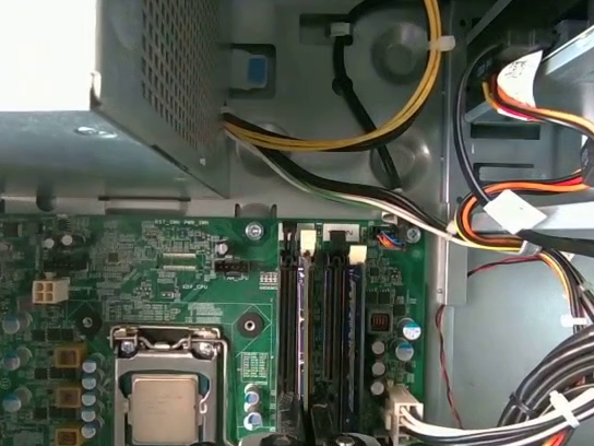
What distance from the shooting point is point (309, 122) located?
0.211 meters

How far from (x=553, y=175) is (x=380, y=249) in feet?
0.295

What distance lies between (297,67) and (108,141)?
0.152 meters

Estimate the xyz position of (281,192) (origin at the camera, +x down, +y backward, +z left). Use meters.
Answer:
(-0.014, -0.208, 0.008)

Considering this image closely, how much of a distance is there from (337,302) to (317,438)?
76 mm

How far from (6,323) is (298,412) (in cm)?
14.0

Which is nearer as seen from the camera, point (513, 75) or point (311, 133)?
point (513, 75)

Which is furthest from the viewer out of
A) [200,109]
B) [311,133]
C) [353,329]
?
[311,133]

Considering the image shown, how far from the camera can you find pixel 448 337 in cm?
21.1

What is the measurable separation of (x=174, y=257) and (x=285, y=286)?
0.054 meters

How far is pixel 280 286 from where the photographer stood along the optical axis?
187 mm

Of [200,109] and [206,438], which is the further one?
[206,438]

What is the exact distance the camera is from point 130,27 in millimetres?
69

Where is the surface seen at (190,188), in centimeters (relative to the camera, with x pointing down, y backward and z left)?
(-1.3, -15.7, 3.9)

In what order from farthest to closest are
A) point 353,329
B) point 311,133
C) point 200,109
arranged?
1. point 311,133
2. point 353,329
3. point 200,109

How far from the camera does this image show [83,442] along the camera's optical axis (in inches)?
7.48

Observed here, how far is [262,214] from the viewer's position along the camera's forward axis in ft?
0.677

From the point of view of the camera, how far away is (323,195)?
0.651 feet

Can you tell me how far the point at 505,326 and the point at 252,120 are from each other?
0.160 m

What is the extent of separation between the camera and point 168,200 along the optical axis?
201 mm

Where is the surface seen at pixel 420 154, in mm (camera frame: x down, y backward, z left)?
(-33, -213, -60)

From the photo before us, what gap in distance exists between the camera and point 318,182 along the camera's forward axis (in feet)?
0.640

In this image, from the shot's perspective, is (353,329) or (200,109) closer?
(200,109)
